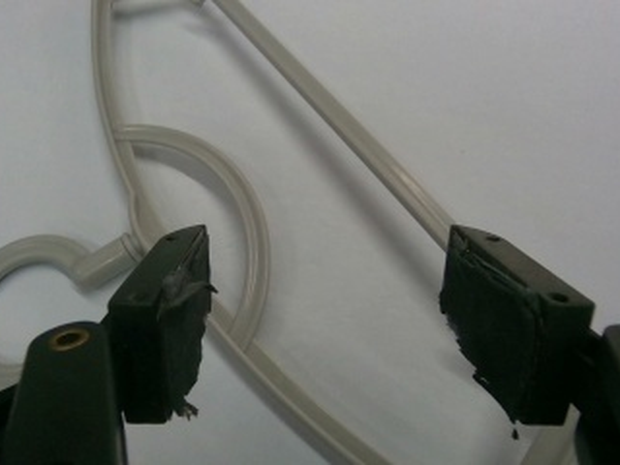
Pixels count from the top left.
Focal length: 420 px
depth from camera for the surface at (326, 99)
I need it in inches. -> The depth is 8.7 in.
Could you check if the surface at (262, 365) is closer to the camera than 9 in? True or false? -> true
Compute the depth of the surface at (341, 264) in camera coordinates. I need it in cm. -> Around 18.3 cm.
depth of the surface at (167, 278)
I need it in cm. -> 7.6 cm, roughly.
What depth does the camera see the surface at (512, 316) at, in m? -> The depth is 0.078 m.
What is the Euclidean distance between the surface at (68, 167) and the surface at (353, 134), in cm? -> I'd say 14.1 cm.
